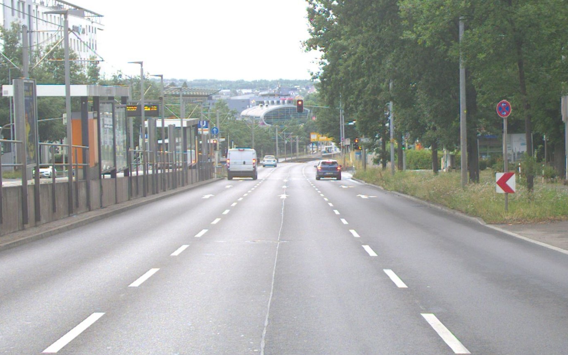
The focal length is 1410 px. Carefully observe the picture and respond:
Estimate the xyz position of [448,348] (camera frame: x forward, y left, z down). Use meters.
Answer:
(11.80, -1.38, 1.42)

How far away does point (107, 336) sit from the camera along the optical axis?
12444mm

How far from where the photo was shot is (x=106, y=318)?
13929 mm

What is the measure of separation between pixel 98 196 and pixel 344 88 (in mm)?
42116

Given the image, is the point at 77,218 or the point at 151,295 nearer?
the point at 151,295

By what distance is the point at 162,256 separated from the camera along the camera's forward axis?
75.2 feet

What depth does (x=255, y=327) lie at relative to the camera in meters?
13.2

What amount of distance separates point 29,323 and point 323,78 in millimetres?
66296

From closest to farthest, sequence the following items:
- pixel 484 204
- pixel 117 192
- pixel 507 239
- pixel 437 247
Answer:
pixel 437 247 → pixel 507 239 → pixel 484 204 → pixel 117 192

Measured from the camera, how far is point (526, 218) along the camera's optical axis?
3429cm

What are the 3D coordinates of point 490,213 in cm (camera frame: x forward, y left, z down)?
(3573, -525, 90)

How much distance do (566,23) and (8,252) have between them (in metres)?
17.5

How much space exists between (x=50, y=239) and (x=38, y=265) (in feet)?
22.9

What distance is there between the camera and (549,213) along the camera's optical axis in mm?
34680

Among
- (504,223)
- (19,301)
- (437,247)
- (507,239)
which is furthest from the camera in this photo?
(504,223)

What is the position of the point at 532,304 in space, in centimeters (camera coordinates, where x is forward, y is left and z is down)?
(1560, -275, 140)

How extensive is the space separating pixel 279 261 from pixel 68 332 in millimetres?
9170

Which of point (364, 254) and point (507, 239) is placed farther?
point (507, 239)

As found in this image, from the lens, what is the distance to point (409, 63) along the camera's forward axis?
164 feet

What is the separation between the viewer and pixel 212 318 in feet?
45.6

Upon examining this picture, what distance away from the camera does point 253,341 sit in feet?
40.4

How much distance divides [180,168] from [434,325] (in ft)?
168

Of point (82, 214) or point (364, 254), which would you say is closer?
point (364, 254)
